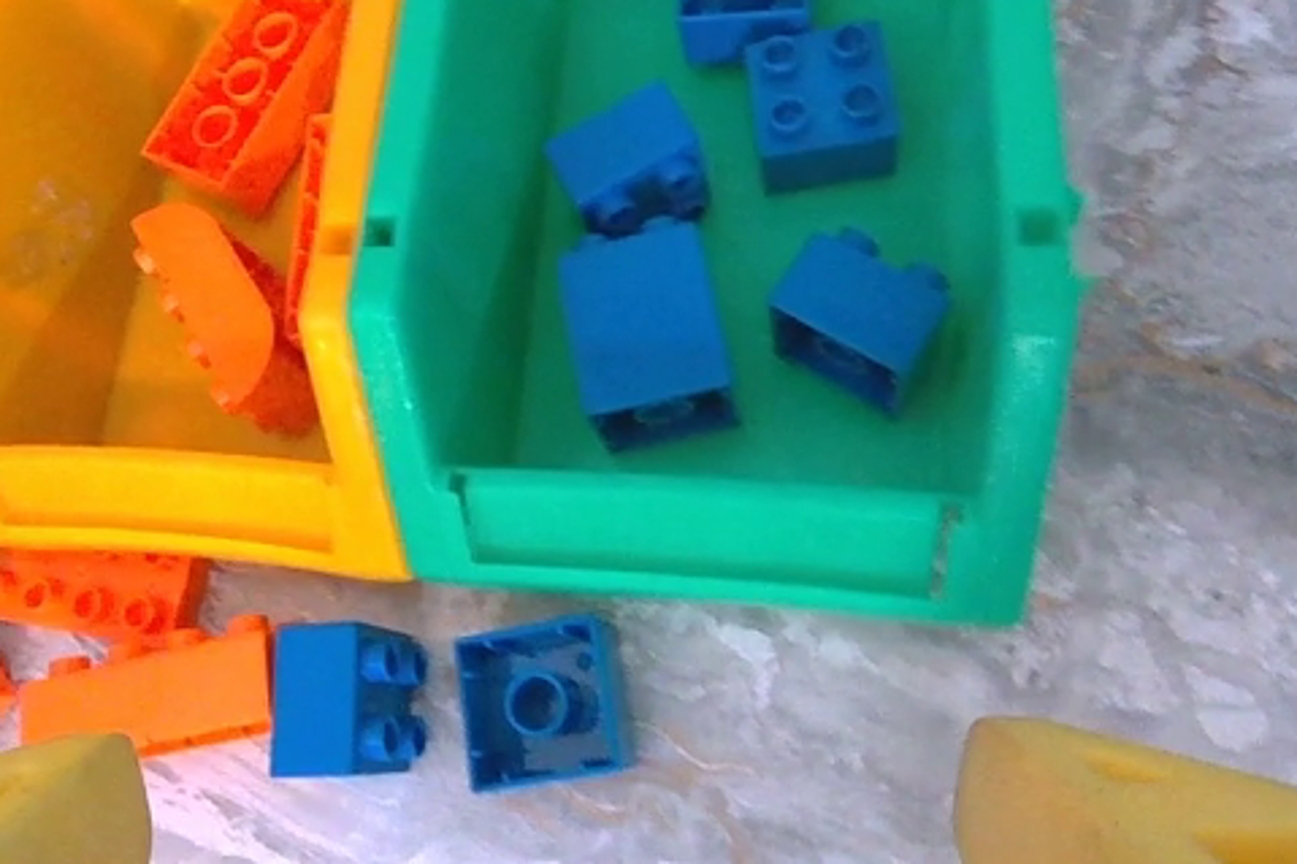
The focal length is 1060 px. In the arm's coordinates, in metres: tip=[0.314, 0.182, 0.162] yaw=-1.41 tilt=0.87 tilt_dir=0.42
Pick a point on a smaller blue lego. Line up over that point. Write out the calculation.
Smaller blue lego: pixel (545, 694)
Where the gripper would land: (755, 790)
Error right in the picture ≈ -0.040 m
Error up in the picture ≈ 0.020 m
Picture right, in the arm's axes = (cos(yaw), sin(yaw)) = (cos(-1.41), sin(-1.41)) = (0.160, -0.987)
Picture up, in the arm's axes = (-sin(yaw), cos(yaw)) = (0.987, 0.160)
Move = error right × picture right + error up × picture up = -0.040 × (0.160, -0.987) + 0.020 × (0.987, 0.160) = (0.013, 0.043) m
Target = tip + move = (0.314, 0.182) + (0.013, 0.043) = (0.327, 0.225) m
Length of the move = √(0.013² + 0.043²) = 0.045 m
Lined up already (within 0.02 m)? 0.045 ≥ 0.02, so no
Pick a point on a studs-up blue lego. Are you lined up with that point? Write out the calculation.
Studs-up blue lego: pixel (347, 675)
Where the gripper would land: (755, 790)
Error right in the picture ≈ -0.078 m
Error up in the picture ≈ 0.024 m
Picture right, in the arm's axes = (cos(yaw), sin(yaw)) = (cos(-1.41), sin(-1.41)) = (0.160, -0.987)
Picture up, in the arm's axes = (-sin(yaw), cos(yaw)) = (0.987, 0.160)
Move = error right × picture right + error up × picture up = -0.078 × (0.160, -0.987) + 0.024 × (0.987, 0.160) = (0.011, 0.081) m
Target = tip + move = (0.314, 0.182) + (0.011, 0.081) = (0.325, 0.263) m
Length of the move = √(0.011² + 0.081²) = 0.082 m
Lined up (within 0.02 m)? 0.082 ≥ 0.02, so no
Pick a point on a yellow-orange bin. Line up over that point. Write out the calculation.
Yellow-orange bin: pixel (39, 383)
Where the gripper would land: (755, 790)
Error right in the picture ≈ -0.167 m
Error up in the picture ≈ 0.101 m
Picture right, in the arm's axes = (cos(yaw), sin(yaw)) = (cos(-1.41), sin(-1.41)) = (0.160, -0.987)
Picture up, in the arm's axes = (-sin(yaw), cos(yaw)) = (0.987, 0.160)
Move = error right × picture right + error up × picture up = -0.167 × (0.160, -0.987) + 0.101 × (0.987, 0.160) = (0.073, 0.181) m
Target = tip + move = (0.314, 0.182) + (0.073, 0.181) = (0.387, 0.363) m
Length of the move = √(0.073² + 0.181²) = 0.195 m
Lined up already (within 0.02 m)? 0.195 ≥ 0.02, so no
